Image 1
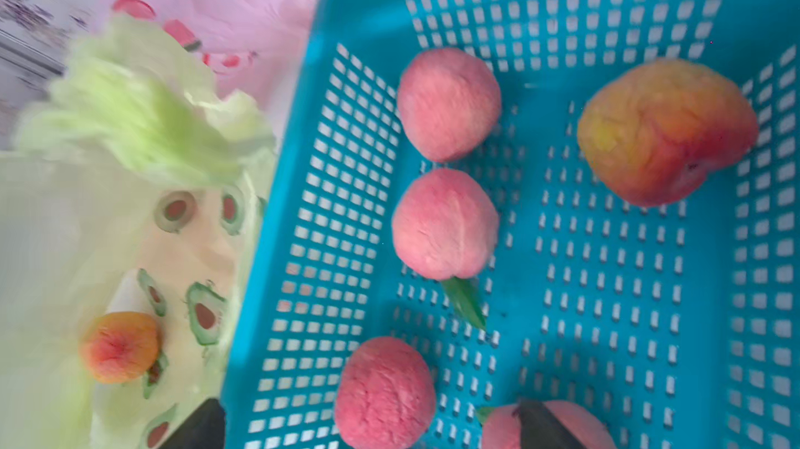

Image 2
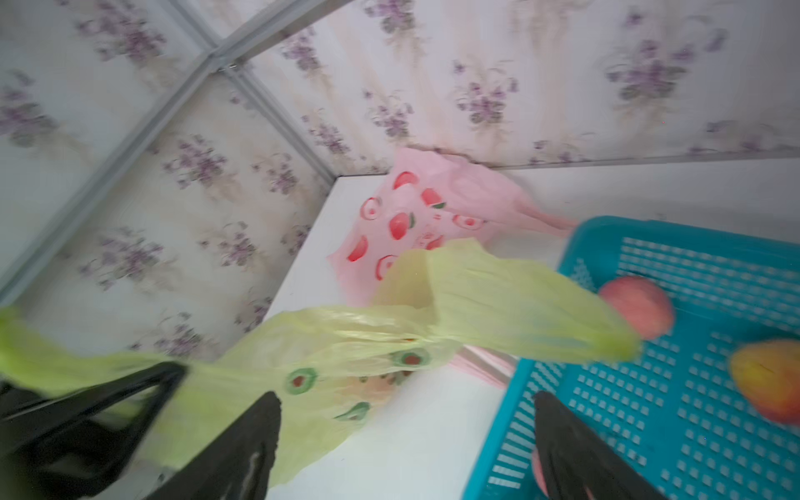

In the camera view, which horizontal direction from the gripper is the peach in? right
